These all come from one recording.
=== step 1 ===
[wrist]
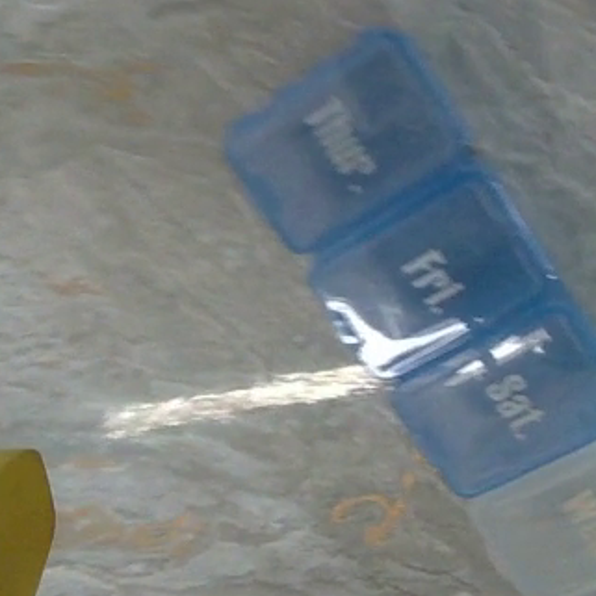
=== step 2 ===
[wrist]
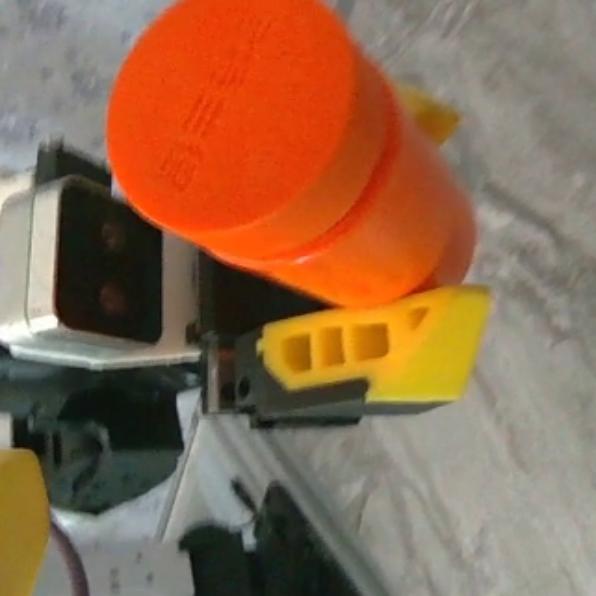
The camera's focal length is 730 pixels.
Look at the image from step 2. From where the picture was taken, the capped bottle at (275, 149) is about 0.12 m away.
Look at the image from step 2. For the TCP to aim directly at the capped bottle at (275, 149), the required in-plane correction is 0.01 m left and 0.03 m up.
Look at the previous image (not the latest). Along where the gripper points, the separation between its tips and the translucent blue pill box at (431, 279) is 0.04 m.
